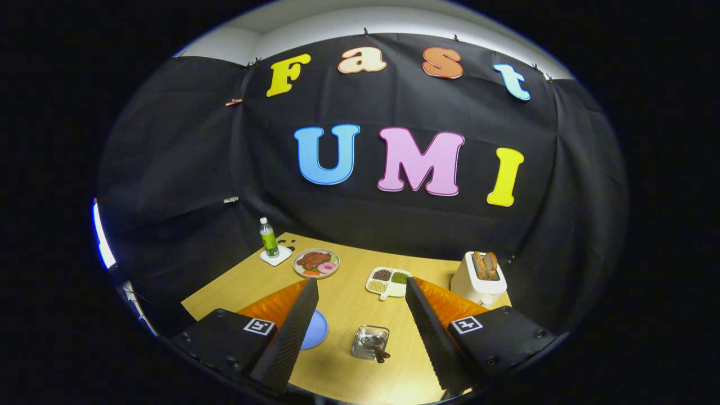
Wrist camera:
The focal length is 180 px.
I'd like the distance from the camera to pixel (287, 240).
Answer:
approximately 96.7 centimeters
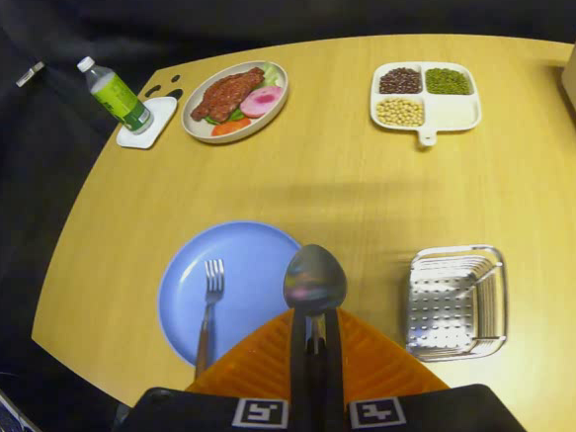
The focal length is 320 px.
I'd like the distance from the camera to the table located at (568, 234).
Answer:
approximately 25.7 centimeters
